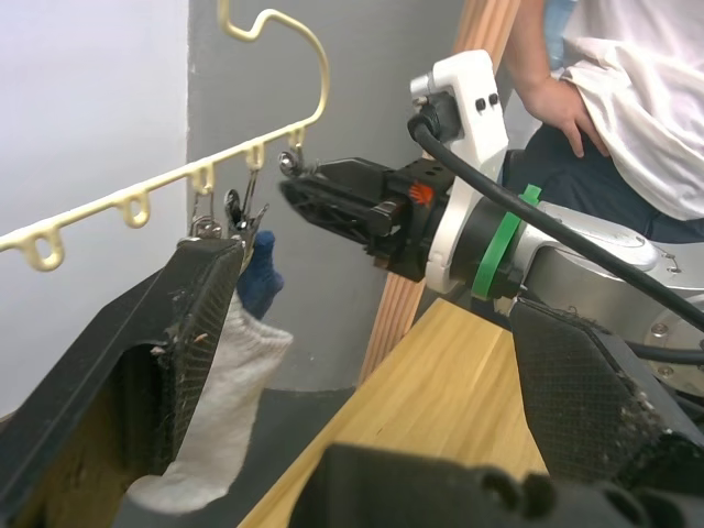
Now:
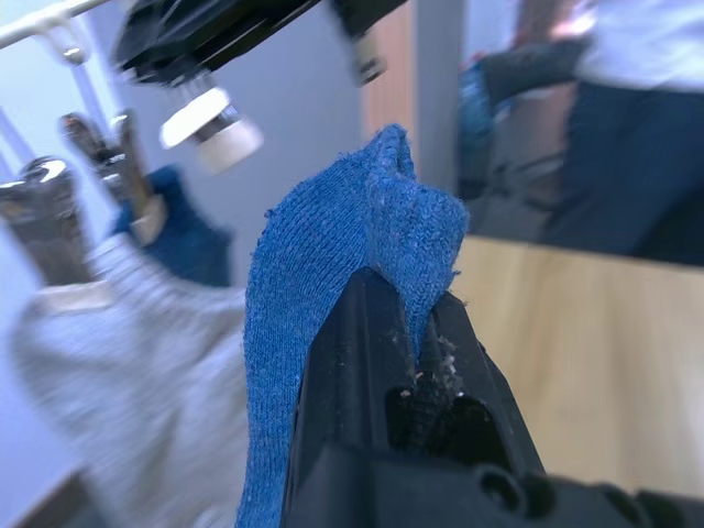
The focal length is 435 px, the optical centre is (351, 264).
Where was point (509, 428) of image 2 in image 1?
on the gripper
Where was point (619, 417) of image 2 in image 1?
hidden
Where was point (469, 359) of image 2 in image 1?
on the gripper
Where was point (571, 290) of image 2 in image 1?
hidden
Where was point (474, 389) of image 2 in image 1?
on the gripper
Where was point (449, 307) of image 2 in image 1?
on the gripper
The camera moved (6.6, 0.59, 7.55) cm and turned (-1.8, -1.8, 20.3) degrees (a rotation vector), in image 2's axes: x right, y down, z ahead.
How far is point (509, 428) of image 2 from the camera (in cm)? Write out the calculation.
Match in image 1: it moves with the camera, so can't triangulate
Depth ≈ 6.0 cm
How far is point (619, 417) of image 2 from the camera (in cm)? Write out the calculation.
Match in image 1: hidden, so can't triangulate
Depth ≈ 33.3 cm
